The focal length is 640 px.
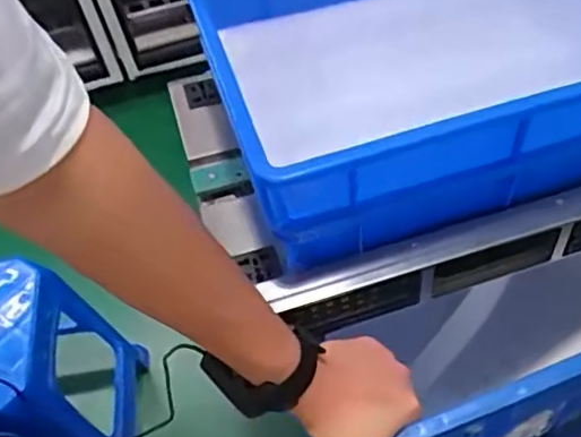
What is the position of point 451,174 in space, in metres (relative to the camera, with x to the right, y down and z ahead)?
(0.134, -0.036, 0.518)

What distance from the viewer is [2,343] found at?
109.3 centimetres

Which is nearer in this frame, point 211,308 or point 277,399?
point 211,308

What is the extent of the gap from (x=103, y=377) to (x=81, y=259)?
1.224 meters

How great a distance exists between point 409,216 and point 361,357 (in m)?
0.128

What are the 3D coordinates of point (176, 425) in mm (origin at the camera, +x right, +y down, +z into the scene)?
(-225, 422, 1329)

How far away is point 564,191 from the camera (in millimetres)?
567

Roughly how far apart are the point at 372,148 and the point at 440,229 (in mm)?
133

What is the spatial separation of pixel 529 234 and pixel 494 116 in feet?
0.446

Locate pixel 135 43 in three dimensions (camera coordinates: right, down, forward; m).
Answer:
(-0.440, -0.507, 1.998)

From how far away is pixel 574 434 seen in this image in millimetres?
758

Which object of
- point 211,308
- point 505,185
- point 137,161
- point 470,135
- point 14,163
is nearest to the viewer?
point 14,163

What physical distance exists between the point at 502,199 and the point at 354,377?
209mm

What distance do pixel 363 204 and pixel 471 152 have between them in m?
0.097

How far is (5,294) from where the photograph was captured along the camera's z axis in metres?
1.142

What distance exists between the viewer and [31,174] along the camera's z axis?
0.340 meters

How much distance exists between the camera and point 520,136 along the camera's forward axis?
50.1 centimetres

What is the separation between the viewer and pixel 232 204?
2.142 feet

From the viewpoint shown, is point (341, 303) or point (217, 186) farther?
point (217, 186)

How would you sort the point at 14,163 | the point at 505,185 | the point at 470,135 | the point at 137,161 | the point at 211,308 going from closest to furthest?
the point at 14,163 < the point at 137,161 < the point at 211,308 < the point at 470,135 < the point at 505,185

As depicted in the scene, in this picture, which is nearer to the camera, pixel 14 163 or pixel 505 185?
pixel 14 163

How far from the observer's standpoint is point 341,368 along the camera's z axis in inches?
20.68

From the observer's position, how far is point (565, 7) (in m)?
0.588
